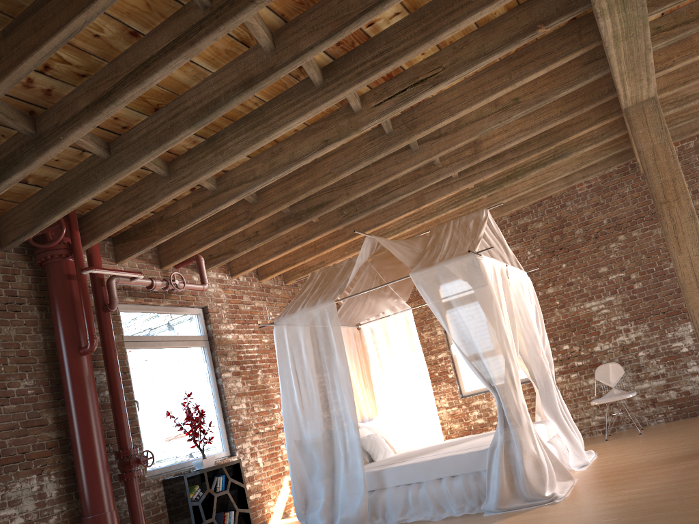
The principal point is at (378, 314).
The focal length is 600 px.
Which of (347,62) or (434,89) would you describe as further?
(434,89)

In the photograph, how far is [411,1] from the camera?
401 cm

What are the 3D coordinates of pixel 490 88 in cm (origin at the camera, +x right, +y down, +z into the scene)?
(92, -190, 506)

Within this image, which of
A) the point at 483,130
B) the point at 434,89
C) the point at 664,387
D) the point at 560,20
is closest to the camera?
the point at 560,20

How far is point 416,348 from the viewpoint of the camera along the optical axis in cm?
732

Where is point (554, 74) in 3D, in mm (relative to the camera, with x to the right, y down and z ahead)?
(1562, -2149, 5402)

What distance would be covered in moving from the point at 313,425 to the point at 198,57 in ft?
10.9

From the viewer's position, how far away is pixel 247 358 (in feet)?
25.0

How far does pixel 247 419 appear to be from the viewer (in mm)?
7298

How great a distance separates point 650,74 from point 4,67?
15.0ft

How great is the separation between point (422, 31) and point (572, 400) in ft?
18.4

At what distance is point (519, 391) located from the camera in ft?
16.5

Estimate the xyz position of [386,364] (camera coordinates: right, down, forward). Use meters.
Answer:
(0.08, 0.63, 7.53)

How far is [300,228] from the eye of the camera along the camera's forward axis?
732cm

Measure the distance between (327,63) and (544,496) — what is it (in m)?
3.66

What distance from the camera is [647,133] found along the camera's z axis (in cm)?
537

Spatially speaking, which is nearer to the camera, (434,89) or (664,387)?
(434,89)

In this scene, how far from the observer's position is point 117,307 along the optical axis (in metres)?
5.63

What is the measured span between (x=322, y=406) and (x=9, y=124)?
3366 millimetres

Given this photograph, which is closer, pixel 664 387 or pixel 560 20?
pixel 560 20

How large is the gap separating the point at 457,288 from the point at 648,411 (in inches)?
158

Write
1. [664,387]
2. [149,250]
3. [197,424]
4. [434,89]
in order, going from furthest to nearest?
[664,387] > [149,250] > [197,424] > [434,89]

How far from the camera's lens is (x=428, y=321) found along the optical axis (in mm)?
9102
